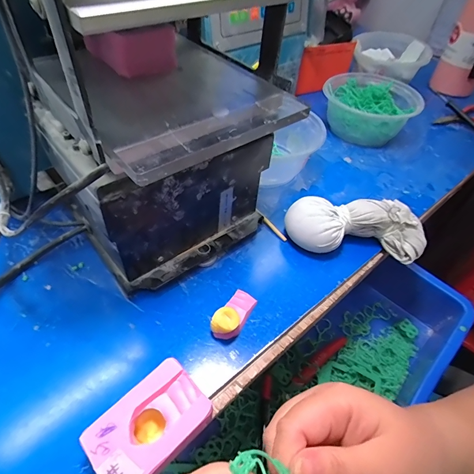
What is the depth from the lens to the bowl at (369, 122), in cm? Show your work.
Opposite edges: (326, 108), (424, 108)
Real size parallel to the image plane: about 14.3 cm
Size in the image = 424 - 326 = 98 px
Focal length: about 330 px
Depth = focal length * real size / size in the image = 330 * 14.3 / 98 = 48.2 cm
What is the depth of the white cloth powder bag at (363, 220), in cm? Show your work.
Opposite edges: (284, 217), (425, 235)
Real size parallel to the image plane: about 14.4 cm
Size in the image = sqrt((425 - 284)^2 + (235 - 217)^2) = 142 px
Depth = focal length * real size / size in the image = 330 * 14.4 / 142 = 33.5 cm
